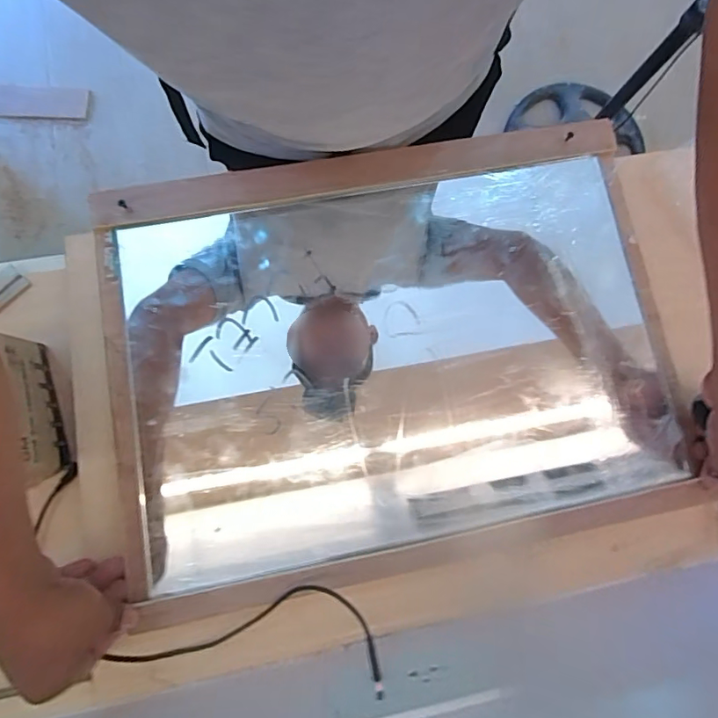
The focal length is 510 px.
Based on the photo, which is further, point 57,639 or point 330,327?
point 330,327

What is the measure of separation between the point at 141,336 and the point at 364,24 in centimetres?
34.8

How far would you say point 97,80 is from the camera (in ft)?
4.293

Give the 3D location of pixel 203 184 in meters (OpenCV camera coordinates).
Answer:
(-0.157, -0.180, 0.500)

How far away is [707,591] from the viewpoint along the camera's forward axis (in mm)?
1130

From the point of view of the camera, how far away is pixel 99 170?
4.266ft

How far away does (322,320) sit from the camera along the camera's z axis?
0.498 meters

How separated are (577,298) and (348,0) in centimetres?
36.9

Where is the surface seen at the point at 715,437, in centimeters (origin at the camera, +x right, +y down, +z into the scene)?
(29.8, 6.2, 42.5)

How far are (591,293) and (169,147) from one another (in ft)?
3.855

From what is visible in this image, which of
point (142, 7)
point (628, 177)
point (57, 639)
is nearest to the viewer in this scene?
point (142, 7)

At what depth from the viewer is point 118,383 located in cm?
48.9

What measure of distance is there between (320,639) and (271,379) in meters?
0.227

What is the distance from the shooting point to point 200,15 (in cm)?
24.3

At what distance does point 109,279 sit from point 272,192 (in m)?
0.178

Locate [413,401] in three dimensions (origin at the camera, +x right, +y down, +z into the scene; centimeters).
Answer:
(5.3, 3.6, 49.3)

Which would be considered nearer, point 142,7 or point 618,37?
point 142,7

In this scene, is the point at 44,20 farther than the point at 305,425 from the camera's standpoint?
Yes

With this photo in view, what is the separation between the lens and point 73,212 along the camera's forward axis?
4.603 feet

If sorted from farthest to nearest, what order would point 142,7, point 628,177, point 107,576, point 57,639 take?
point 628,177 > point 107,576 > point 57,639 > point 142,7

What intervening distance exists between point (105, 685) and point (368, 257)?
439mm

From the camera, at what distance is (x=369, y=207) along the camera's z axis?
20.50 inches

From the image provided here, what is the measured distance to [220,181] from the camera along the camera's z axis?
501mm
